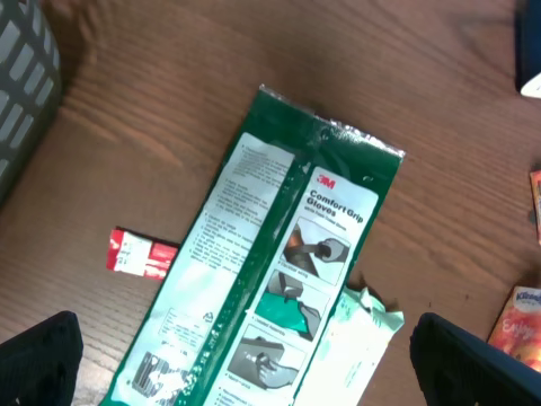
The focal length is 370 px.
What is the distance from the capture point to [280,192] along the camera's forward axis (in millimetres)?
307

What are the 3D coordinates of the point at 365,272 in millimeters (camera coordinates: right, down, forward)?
(86, 63, 340)

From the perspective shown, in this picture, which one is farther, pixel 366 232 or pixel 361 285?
pixel 361 285

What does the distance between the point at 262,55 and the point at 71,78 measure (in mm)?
174

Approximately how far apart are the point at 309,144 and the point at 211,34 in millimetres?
142

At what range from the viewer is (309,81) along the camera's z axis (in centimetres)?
35.3

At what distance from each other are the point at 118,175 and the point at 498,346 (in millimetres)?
369

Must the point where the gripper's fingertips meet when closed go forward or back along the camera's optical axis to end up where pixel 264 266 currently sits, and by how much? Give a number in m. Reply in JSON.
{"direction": "forward", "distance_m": 0.200}

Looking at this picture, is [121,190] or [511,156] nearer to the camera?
[121,190]

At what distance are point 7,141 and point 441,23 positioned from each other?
16.43 inches

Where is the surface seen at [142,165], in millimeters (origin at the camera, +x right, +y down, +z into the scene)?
(-112, -33, 314)

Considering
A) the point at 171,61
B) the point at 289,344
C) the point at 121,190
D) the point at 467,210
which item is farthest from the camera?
the point at 467,210

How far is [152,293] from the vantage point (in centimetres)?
30.1

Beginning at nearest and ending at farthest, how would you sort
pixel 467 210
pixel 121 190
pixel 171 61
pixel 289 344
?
pixel 289 344
pixel 121 190
pixel 171 61
pixel 467 210

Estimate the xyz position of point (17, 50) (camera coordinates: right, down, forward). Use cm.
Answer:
(-15.6, -9.4, 21.3)

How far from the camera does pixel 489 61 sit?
0.40m

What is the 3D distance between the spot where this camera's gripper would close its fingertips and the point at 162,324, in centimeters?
21.0

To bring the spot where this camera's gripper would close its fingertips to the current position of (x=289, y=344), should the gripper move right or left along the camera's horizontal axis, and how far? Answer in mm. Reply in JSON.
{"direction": "right", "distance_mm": 22}

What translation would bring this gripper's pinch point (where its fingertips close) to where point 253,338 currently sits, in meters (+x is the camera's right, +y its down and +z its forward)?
(-0.006, 0.073, 0.192)

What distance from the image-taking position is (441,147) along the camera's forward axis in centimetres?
37.1

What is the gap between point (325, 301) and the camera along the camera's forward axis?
29.7 cm

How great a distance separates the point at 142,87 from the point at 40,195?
129 millimetres

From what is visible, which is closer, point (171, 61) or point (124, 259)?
point (124, 259)

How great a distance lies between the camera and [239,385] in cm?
28.2

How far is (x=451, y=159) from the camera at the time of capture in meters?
0.37

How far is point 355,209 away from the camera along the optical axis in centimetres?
31.4

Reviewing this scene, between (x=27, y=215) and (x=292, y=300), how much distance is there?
0.23 metres
